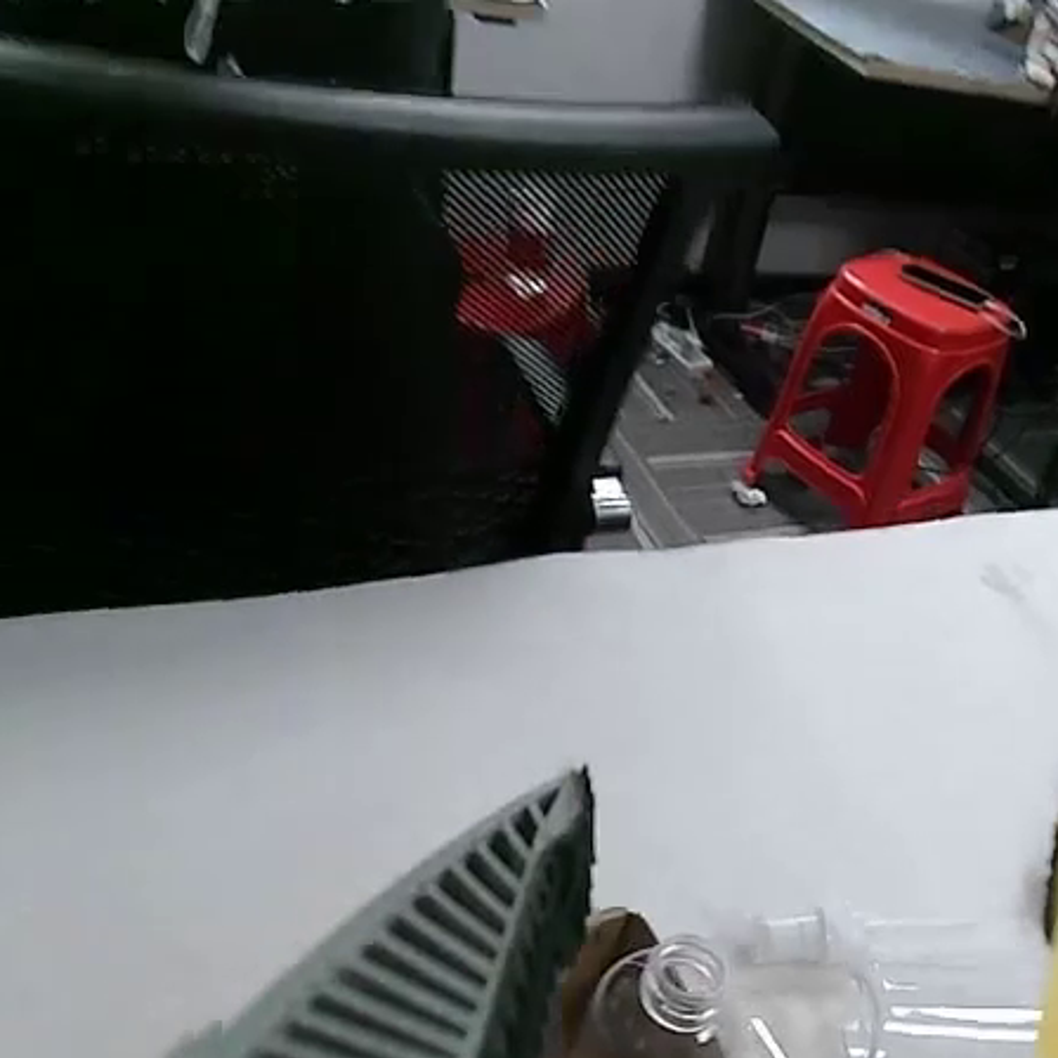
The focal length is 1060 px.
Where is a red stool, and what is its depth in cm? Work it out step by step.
Position in the image: (929, 331)
Opposite edges: (843, 513), (944, 273)
Span in the image = sqrt((944 - 843)^2 + (513 - 273)^2) = 260 px
Real span: about 40.3 cm
Depth = focal length * real span / span in the image = 1060 * 40.3 / 260 = 164.3 cm
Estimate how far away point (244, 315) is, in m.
0.48
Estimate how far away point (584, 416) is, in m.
0.62
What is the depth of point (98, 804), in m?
0.37
